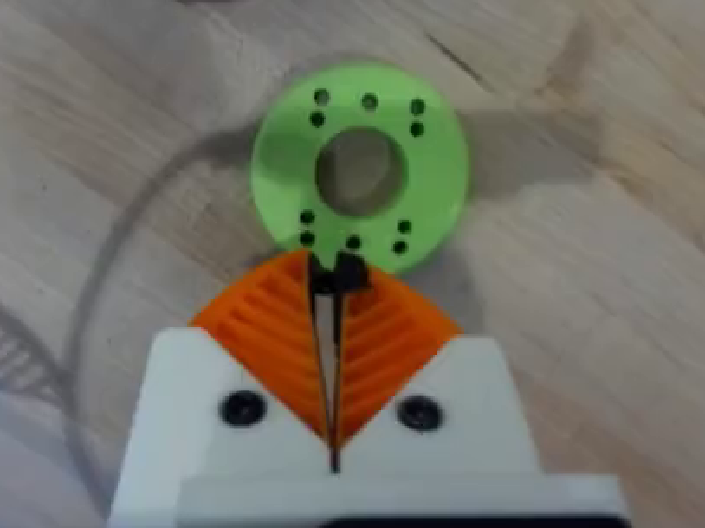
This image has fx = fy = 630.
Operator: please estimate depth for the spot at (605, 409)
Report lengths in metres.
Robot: 0.301 metres
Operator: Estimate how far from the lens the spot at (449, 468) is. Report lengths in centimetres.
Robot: 12.3 centimetres
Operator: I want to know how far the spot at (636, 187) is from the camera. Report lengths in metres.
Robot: 0.284 metres
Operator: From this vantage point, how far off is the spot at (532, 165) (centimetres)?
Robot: 27.8 centimetres
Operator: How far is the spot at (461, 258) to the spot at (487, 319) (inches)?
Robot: 1.2 inches
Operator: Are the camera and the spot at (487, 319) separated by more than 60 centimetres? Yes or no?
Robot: no
